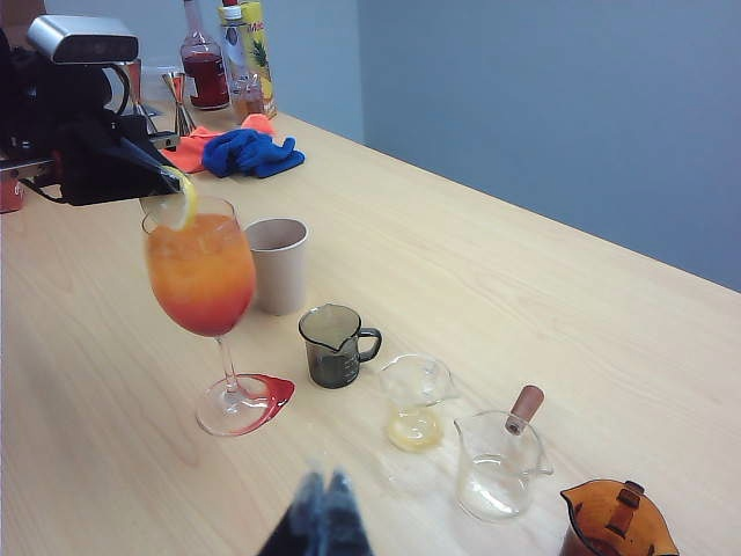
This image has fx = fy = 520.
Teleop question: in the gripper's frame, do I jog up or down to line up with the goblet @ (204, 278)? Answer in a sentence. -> Move down.
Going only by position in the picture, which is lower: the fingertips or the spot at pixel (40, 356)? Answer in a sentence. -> The fingertips are lower in the picture.
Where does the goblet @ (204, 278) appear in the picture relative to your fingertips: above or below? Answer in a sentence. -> In the picture, the goblet @ (204, 278) is above the fingertips.
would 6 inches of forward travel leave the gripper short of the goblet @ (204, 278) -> yep
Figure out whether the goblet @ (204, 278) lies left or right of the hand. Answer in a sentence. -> I'm going with left.
